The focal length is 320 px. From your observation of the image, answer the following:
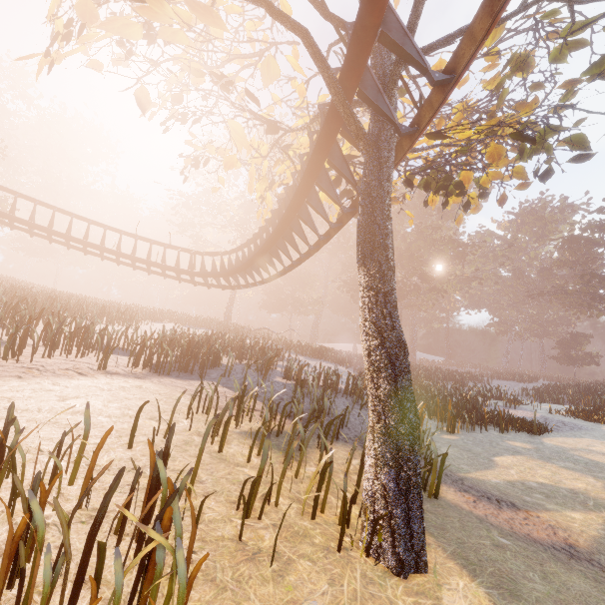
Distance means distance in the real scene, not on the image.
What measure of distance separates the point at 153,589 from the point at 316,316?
52172mm

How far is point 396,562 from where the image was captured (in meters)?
3.84

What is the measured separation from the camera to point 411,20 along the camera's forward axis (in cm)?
472

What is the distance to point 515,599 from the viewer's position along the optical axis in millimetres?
3845

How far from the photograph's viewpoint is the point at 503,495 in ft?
22.9

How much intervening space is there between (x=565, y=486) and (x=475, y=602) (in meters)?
6.33

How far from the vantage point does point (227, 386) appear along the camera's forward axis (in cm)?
1068

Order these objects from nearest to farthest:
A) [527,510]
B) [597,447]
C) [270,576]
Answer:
1. [270,576]
2. [527,510]
3. [597,447]

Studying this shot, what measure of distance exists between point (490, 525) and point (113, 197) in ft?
288

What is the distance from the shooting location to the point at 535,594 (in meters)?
4.01

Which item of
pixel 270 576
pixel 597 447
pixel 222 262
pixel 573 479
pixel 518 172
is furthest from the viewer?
pixel 222 262

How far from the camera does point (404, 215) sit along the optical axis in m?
48.4

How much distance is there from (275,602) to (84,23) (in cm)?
841

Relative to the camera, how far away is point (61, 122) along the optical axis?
49.4 metres

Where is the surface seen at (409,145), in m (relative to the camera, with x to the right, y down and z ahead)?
(1.89, -2.76, 5.64)

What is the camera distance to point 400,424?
4318 millimetres

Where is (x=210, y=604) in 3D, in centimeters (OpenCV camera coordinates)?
(-84, 277, 290)

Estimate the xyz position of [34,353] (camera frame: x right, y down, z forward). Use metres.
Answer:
(-7.53, 1.45, 8.99)

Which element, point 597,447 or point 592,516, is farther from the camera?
point 597,447

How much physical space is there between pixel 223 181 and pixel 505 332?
74272 mm

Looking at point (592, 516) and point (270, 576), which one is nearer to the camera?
point (270, 576)

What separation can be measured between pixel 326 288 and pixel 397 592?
171ft

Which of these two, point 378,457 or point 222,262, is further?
point 222,262
